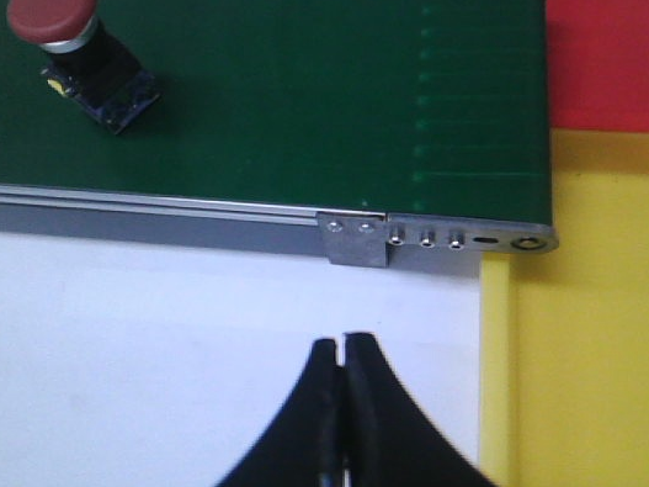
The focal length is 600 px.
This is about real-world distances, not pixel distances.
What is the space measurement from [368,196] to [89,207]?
148mm

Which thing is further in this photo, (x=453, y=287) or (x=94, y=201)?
(x=453, y=287)

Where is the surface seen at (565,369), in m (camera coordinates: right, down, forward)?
(0.125, 0.065, 0.315)

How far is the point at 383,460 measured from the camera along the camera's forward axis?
0.244ft

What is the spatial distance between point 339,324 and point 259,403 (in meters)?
0.06

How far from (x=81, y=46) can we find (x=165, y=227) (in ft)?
0.43

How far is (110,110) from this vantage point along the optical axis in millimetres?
303

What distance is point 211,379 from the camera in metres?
0.34

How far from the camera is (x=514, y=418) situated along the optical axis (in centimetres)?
30.0

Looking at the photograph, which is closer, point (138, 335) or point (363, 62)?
point (363, 62)

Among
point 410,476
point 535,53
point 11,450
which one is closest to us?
point 410,476

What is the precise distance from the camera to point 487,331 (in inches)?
11.81

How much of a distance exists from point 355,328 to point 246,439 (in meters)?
0.08

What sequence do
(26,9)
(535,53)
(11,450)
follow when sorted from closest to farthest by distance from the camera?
(26,9) → (535,53) → (11,450)

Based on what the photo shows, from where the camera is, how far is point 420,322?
33.6 centimetres

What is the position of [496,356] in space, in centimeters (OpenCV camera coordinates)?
(8.3, 5.5, 29.5)

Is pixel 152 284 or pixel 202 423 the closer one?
pixel 202 423

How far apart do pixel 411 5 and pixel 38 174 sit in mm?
216

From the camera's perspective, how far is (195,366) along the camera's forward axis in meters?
0.34

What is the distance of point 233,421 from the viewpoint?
327 millimetres

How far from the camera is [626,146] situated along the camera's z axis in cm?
33.7

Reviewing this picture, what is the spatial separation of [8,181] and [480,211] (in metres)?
0.24

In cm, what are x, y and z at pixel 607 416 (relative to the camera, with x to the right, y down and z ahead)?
(14.1, 8.5, 30.5)
